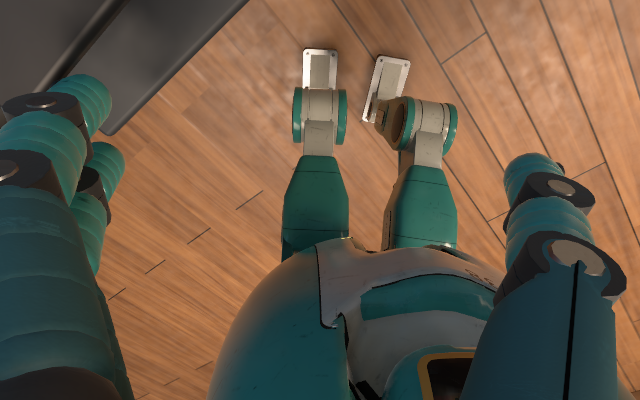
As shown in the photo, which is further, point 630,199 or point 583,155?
point 630,199

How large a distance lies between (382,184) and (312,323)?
1058 mm

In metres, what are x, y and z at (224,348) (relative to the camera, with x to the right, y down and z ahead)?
(-0.090, 0.140, 0.350)

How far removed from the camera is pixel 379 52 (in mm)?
1038

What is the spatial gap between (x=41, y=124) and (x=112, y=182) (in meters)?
0.037

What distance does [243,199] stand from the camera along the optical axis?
1343mm

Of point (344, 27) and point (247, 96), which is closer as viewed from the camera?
point (344, 27)

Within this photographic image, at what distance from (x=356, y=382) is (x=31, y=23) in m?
0.287

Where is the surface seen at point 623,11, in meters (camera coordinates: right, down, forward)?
(0.797, -0.495, 0.971)

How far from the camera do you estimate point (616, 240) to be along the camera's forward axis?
56.76 inches

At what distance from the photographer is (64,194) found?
0.258 feet

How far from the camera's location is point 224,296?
5.453 ft

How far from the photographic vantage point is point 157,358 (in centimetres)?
196.4

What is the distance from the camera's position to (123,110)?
0.159 m

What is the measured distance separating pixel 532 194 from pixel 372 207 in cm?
126.1

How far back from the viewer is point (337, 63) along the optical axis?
103.4cm

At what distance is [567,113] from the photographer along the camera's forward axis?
1138 mm

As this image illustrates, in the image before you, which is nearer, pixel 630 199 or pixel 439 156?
pixel 439 156

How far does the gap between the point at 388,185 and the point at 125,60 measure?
1.197 meters

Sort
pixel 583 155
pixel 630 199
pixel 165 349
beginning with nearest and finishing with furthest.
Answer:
pixel 583 155 < pixel 630 199 < pixel 165 349

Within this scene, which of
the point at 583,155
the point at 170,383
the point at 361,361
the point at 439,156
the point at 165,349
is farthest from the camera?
the point at 170,383

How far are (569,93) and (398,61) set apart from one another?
53.4cm

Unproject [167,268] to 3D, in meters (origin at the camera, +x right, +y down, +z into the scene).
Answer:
(-0.643, 0.289, 1.559)
